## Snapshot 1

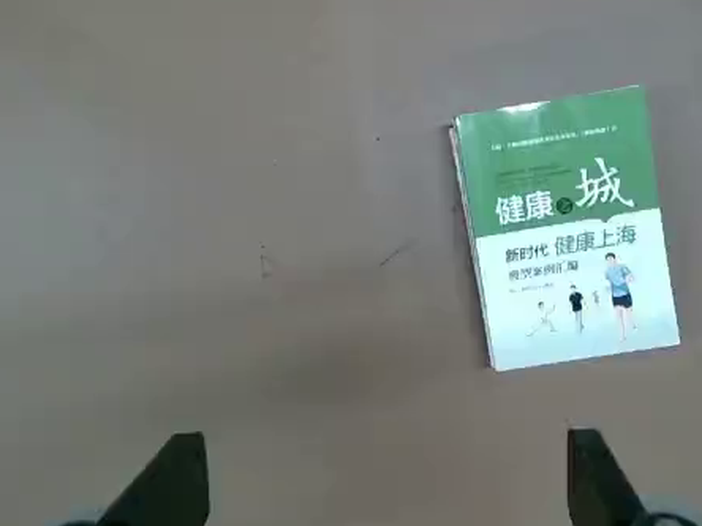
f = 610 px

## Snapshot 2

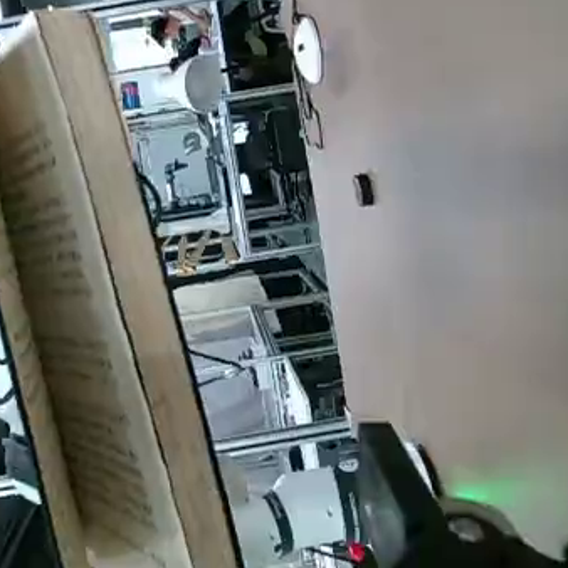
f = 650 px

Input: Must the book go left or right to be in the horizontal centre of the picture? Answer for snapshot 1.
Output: left
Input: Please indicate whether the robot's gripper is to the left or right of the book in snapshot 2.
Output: right
